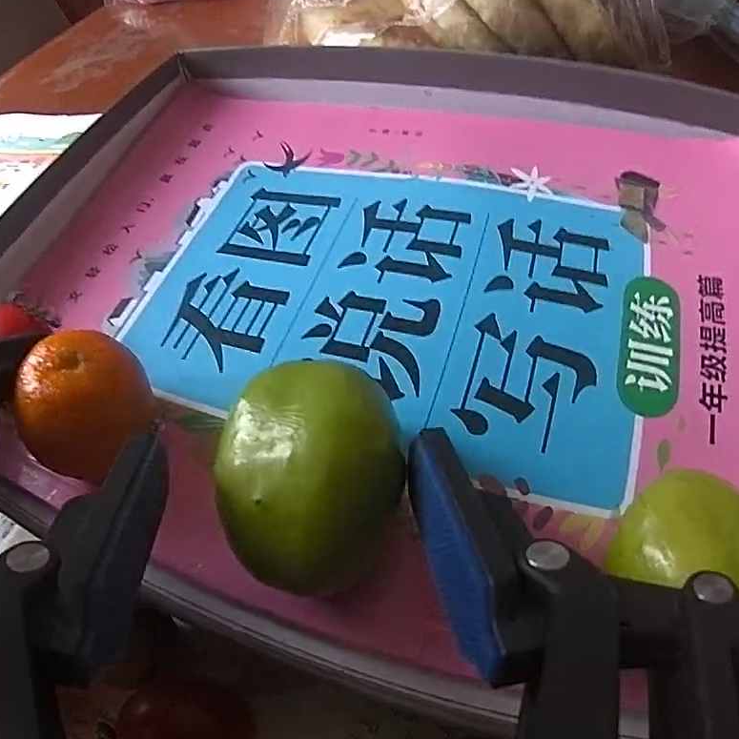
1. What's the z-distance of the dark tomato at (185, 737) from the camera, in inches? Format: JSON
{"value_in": 3.8}
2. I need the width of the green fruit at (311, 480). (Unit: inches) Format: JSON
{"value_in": 1.6}
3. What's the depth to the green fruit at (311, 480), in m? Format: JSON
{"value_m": 0.109}
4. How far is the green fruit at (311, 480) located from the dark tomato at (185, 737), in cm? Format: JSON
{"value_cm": 6.5}
